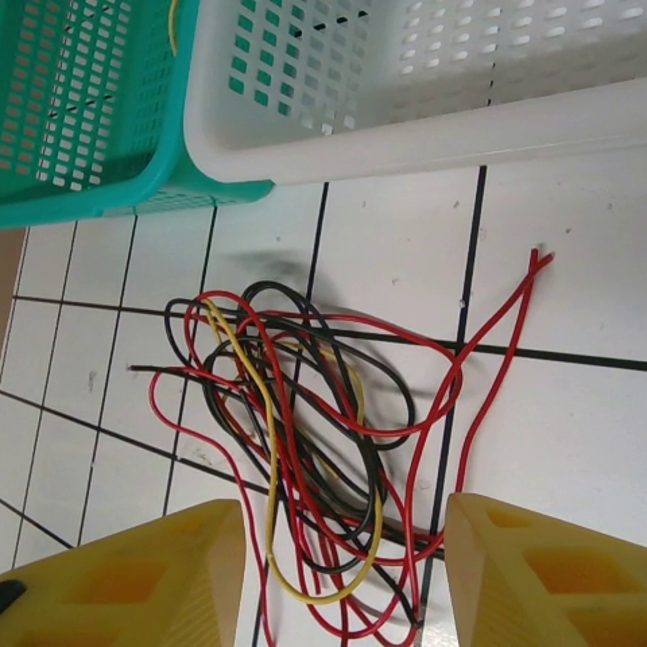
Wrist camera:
To point right at the white basket at (310, 90), I need to shift 1.3 centimeters left and 6.0 centimeters up.
Looking down the gripper's axis, the fingertips are behind the white basket at (310, 90) by 23.8 centimeters.
